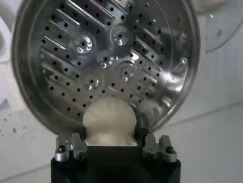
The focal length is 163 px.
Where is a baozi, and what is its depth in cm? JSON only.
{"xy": [109, 122], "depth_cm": 22.1}
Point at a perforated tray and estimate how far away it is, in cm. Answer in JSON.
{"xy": [105, 55], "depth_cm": 31.0}
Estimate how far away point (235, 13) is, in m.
0.490
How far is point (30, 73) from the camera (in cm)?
27.1
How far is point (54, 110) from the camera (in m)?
0.306
